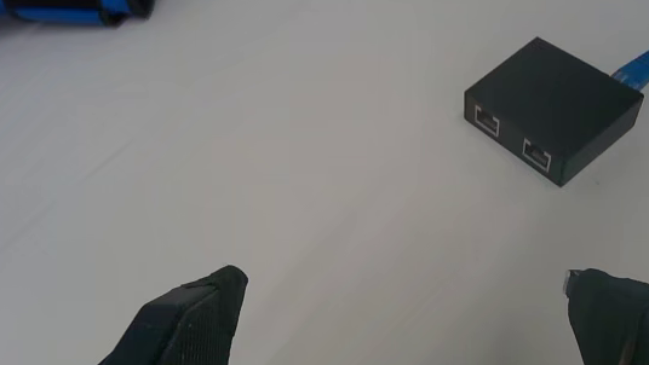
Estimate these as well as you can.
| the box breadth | 2.3 inches. |
